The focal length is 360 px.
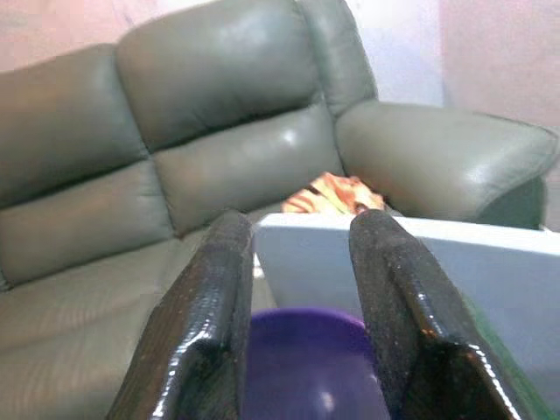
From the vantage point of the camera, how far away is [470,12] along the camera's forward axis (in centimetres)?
103.5

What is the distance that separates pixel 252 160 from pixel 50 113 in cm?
54.2

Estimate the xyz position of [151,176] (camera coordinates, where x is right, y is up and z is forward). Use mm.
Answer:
(-355, 84, 986)

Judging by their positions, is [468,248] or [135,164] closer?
[468,248]

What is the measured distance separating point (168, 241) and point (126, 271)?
0.134 meters

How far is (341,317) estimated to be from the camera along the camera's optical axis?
0.348 meters

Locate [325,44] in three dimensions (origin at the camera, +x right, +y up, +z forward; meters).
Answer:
(0.127, 0.448, 0.974)

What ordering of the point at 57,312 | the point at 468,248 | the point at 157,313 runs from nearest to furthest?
the point at 157,313, the point at 468,248, the point at 57,312

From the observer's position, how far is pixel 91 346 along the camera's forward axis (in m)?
0.672

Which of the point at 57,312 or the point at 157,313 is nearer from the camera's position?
the point at 157,313

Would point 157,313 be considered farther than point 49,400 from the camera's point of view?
No

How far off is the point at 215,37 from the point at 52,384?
0.826m

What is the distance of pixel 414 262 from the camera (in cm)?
6.8

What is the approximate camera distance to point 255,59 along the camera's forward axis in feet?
2.977

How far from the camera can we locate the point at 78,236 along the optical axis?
3.142ft

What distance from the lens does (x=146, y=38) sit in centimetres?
92.1

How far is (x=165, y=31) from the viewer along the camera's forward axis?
0.918 metres

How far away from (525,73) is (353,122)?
0.458 meters

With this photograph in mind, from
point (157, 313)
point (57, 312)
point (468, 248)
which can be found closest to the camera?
point (157, 313)

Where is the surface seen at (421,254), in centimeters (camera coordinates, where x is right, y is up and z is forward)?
(2.9, -1.0, 7.1)

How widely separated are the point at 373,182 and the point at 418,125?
6.38 inches

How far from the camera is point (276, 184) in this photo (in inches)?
37.19

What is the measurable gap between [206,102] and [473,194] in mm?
667
